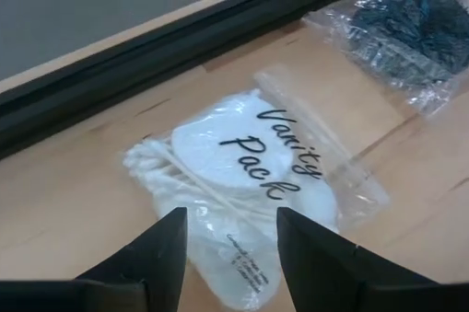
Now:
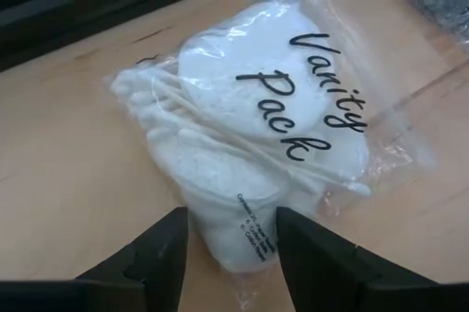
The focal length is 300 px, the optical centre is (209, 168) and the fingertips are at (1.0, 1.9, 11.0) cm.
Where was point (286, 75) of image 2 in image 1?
[257, 138]
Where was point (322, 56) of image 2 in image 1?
[282, 124]
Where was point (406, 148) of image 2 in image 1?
[366, 193]
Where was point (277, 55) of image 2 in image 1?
[249, 125]
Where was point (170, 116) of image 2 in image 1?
[169, 179]
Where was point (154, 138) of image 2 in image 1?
[158, 197]
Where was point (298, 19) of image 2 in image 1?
[261, 102]
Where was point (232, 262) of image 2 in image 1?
[230, 296]
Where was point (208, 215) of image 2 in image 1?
[205, 258]
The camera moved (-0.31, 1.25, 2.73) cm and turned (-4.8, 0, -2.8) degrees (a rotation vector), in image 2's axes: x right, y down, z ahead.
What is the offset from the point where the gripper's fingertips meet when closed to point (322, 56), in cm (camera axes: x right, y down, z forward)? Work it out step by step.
Match in image 1: (282, 124)
Lens distortion: small
With the camera's turn undone = (282, 124) rotated by (4.8, 0, 2.8) degrees = (286, 102)
Parallax in y = 102 - 56 = 46 px
Pixels from centre = 102 - 168 = -66 px
Depth = (focal length * move down - pixels from centre * move ahead) / parallax = (300 * 1.25 - (-66) * 2.73) / 46 = (375 - (-180.18)) / 46 = 555.18 / 46 = 12.1 cm
Right of the camera = (x - centre x) * depth / focal length = (322 - 209) * 12.1 / 300 = 4.6 cm
Down from the camera = (y - centre y) * depth / focal length = (56 - 168) * 12.1 / 300 = -4.5 cm
From the fingertips = (right, down, depth) - fingertips = (4.6, -4.5, 12.1) - (1.0, 1.9, 11.0) = (3.6, -6.4, 1.1) cm
Between the fingers? no
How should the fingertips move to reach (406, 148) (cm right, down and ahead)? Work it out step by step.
Match in image 1: (366, 193)
Lens distortion: small
With the camera's turn undone = (366, 193) rotated by (4.8, 0, 2.8) degrees = (365, 175)
Parallax in x = 365 - 406 = -41 px
Pixels from centre = 365 - 209 = 156 px
Depth = (focal length * move right - pixels from centre * move ahead) / parallax = (300 * (-0.31) - 156 * 2.73) / (-41) = (-93 - 425.88) / (-41) = -518.88 / (-41) = 12.7 cm
Right of the camera: about 8.5 cm
Down from the camera: about -0.9 cm
From the fingertips = (right, down, depth) - fingertips = (8.5, -0.9, 12.7) - (1.0, 1.9, 11.0) = (7.5, -2.8, 1.7) cm
Between the fingers? no
